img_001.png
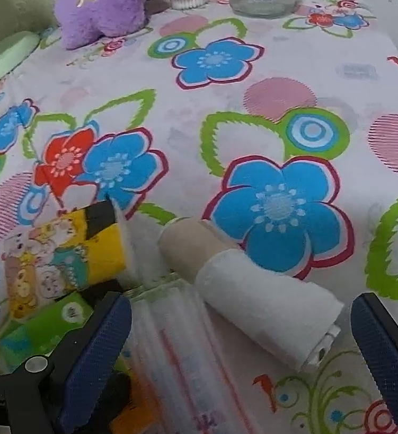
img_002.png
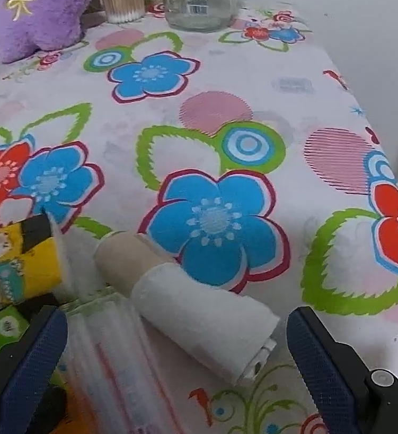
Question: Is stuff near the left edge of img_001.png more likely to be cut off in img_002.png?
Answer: yes

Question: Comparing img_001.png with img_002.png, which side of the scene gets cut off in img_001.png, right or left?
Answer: right

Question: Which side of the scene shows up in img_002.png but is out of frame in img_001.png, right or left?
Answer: right

